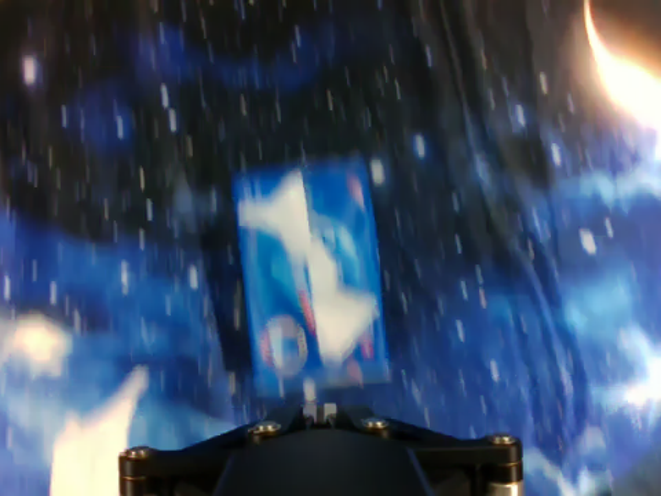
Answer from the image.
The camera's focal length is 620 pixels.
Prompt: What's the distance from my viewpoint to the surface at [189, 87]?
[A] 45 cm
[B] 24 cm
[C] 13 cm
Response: [A] 45 cm

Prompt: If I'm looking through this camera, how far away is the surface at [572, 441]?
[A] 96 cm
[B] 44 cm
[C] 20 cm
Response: [B] 44 cm

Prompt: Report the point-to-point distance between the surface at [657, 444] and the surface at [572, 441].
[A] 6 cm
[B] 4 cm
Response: [A] 6 cm

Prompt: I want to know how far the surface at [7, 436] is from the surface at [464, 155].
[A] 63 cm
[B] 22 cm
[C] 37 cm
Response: [C] 37 cm

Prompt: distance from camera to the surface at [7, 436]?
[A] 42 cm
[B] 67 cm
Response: [A] 42 cm

